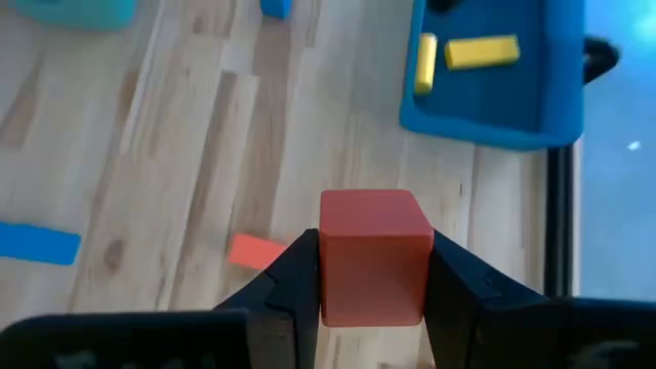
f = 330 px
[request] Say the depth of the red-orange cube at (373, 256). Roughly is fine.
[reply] 0.08m
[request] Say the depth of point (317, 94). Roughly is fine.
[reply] 0.39m
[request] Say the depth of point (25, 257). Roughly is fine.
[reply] 0.32m
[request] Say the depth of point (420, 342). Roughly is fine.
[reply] 0.36m
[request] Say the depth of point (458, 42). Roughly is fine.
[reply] 0.41m
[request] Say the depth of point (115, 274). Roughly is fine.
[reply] 0.34m
